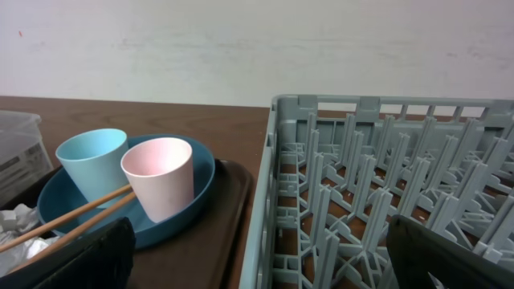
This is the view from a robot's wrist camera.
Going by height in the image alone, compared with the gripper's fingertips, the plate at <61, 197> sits higher.
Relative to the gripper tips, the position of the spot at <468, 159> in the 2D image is higher.
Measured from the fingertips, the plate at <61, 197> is 316 mm away.
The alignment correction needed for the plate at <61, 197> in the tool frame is 232 mm left and 116 mm down.
